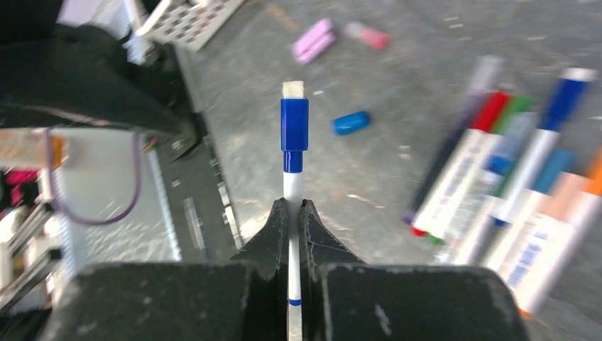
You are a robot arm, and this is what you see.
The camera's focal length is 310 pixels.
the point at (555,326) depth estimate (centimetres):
20.1
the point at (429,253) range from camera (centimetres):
24.6
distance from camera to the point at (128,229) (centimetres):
50.3
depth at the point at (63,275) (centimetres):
63.8
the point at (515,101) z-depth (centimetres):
21.2
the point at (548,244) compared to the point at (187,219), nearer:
point at (548,244)
